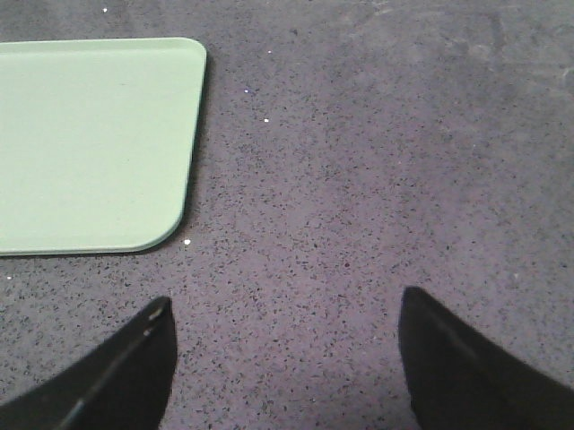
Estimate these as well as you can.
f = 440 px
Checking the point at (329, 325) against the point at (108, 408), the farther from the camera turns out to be the point at (329, 325).
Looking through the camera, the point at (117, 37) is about 19.7 inches away.
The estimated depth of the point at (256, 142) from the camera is 15.3 inches.
